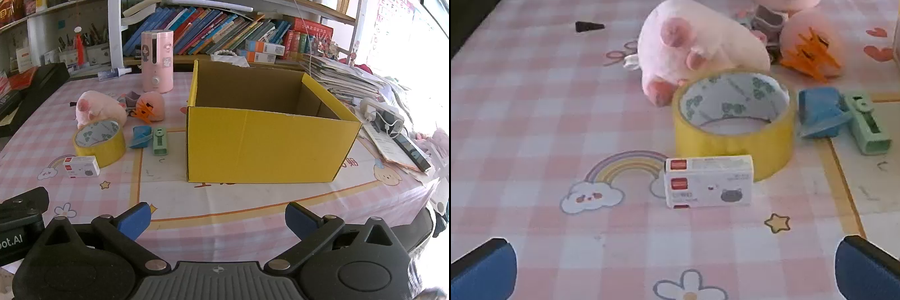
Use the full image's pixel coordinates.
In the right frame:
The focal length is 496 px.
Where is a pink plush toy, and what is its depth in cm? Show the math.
Pixel: (695, 50)
Endpoints: (637, 61), (747, 27)
Apparent size = √((747 − 637)² + (61 − 27)²) = 115 px
Physical size ≈ 9.4 cm
Depth = focal length × physical size ÷ apparent size = 496 × 9.4 ÷ 115 = 40.5 cm
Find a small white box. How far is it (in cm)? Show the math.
Pixel: (708, 183)
Endpoints: (664, 183), (753, 180)
Apparent size = √((753 − 664)² + (183 − 180)²) = 89 px
Physical size ≈ 5.6 cm
Depth = focal length × physical size ÷ apparent size = 496 × 5.6 ÷ 89 = 31.2 cm
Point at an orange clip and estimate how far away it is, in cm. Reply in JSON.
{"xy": [811, 57], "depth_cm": 41.1}
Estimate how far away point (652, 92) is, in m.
0.407
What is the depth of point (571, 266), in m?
0.283
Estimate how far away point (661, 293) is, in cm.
26.5
